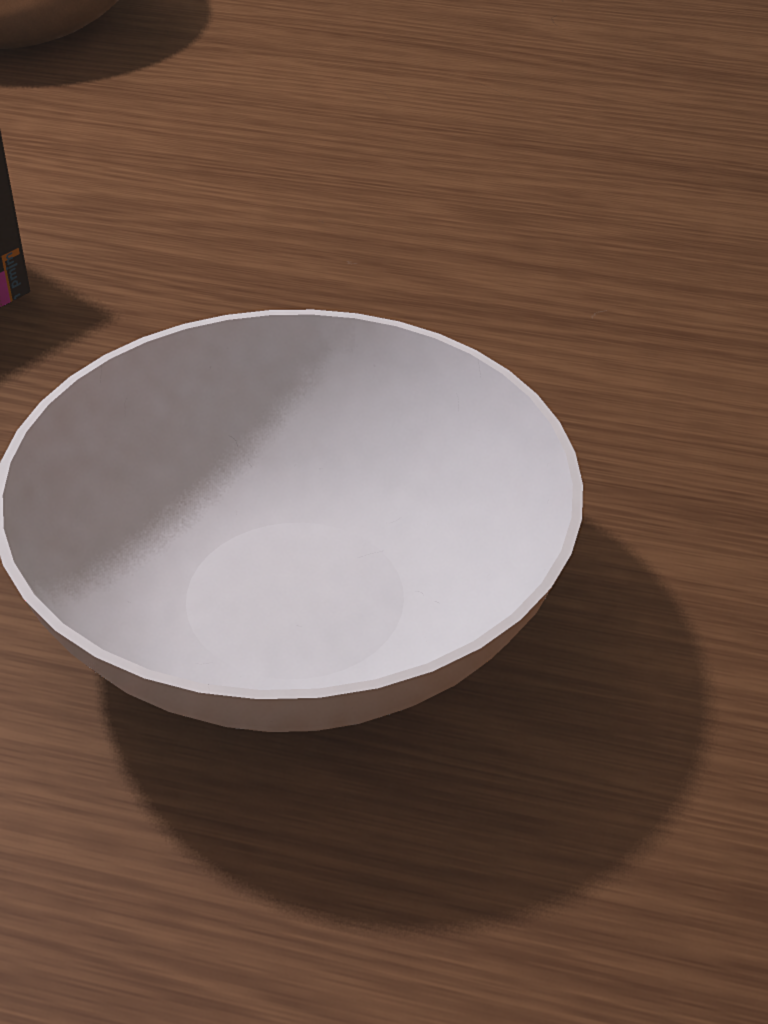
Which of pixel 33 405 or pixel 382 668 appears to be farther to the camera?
pixel 33 405

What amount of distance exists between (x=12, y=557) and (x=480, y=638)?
0.131 metres

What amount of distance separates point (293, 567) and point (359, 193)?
0.256 meters

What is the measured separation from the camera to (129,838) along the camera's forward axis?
37.5 centimetres

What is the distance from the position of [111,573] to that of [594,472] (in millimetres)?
178

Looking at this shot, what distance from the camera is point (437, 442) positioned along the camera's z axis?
464 mm

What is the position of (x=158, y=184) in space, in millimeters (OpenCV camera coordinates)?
(-107, -155, 644)

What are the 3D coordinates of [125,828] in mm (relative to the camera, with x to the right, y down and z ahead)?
(-72, 88, 378)

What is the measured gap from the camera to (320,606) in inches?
17.18

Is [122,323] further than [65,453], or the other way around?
[122,323]

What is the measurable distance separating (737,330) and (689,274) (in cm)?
4.4

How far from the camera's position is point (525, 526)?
16.81 inches

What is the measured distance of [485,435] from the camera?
0.452m

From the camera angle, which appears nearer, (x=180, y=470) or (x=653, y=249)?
(x=180, y=470)

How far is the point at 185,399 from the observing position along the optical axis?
46.6cm

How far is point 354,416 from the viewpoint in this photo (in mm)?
475

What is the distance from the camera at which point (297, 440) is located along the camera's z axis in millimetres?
476
